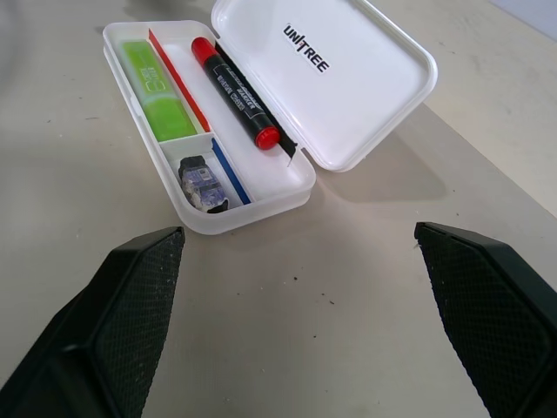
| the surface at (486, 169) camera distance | 10.9 inches |
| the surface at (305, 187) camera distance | 8.0 inches |
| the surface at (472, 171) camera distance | 10.6 inches |
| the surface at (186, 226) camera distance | 7.5 inches |
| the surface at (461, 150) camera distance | 11.3 inches |
